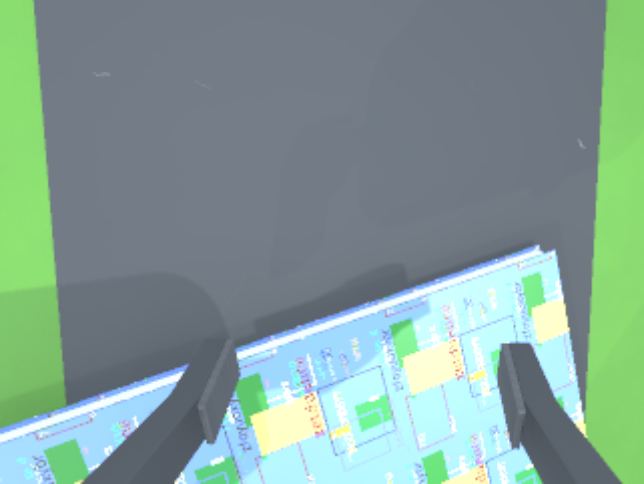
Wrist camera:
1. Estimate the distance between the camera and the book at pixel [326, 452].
The book at pixel [326, 452] sits about 182 millimetres away.
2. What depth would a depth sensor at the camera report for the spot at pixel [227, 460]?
I'd estimate 176 millimetres.
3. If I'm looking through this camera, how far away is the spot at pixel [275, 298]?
180 millimetres, roughly.
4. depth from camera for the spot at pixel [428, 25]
It's roughly 170 millimetres from the lens.
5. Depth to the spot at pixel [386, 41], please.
Maybe 168 millimetres.
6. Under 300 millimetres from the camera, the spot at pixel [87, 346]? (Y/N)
Y
